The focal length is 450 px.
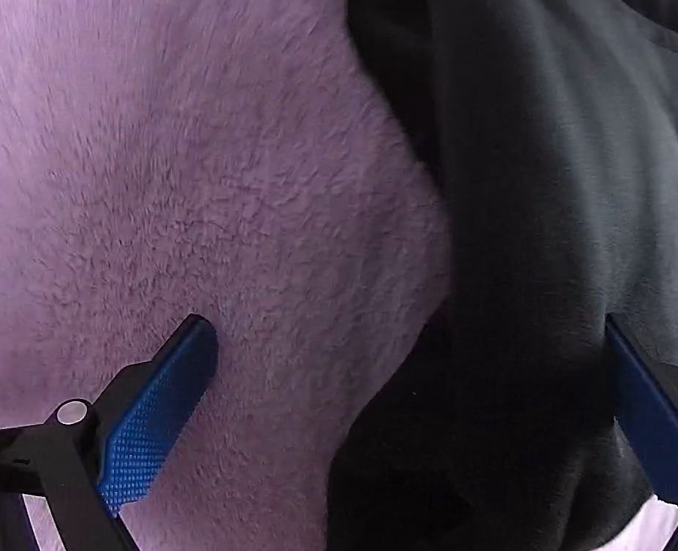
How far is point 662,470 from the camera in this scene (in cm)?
7.0

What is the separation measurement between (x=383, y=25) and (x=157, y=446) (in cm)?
14.6

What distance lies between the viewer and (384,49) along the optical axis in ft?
0.461

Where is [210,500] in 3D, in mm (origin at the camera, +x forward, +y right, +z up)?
(118, -39, -67)

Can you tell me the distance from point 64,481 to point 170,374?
0.132ft

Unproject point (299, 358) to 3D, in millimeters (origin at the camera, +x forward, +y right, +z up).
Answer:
(132, -12, -25)

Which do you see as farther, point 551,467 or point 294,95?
point 294,95

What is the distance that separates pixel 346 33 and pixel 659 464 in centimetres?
15.7

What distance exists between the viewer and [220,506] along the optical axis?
0.119 metres

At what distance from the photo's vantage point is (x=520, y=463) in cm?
9.7

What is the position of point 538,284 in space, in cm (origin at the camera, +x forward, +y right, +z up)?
(9.6, 4.5, -0.3)

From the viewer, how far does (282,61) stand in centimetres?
13.0

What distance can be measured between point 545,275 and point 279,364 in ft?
0.252

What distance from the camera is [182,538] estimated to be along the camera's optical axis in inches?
4.43

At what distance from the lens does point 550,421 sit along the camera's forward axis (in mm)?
96

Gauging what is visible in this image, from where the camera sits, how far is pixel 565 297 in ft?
0.315

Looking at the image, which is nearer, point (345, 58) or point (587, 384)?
point (587, 384)

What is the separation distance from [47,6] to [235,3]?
0.060 m

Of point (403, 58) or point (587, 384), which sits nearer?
point (587, 384)

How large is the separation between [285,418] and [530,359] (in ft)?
0.233

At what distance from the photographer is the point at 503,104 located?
99 millimetres
